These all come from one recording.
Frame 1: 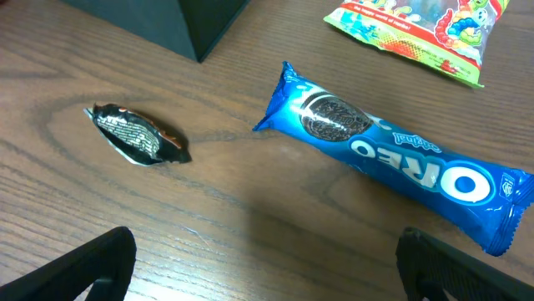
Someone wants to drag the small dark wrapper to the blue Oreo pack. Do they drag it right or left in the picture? Right.
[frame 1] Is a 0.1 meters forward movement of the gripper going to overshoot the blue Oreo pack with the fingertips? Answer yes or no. Yes.
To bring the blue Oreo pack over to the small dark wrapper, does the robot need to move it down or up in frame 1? Up.
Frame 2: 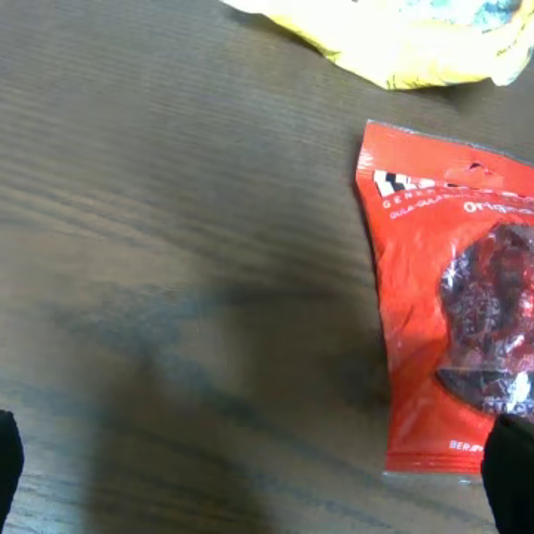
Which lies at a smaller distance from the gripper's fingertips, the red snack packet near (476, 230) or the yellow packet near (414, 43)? The red snack packet.
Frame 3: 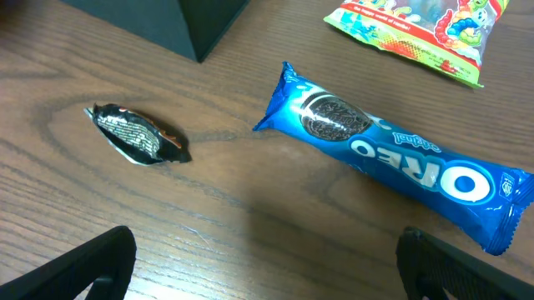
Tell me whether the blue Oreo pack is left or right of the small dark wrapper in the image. Right.
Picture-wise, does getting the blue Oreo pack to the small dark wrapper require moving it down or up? Up.
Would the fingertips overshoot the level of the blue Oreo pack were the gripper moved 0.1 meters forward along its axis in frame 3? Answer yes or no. Yes.
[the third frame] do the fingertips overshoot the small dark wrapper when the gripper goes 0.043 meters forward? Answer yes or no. No.
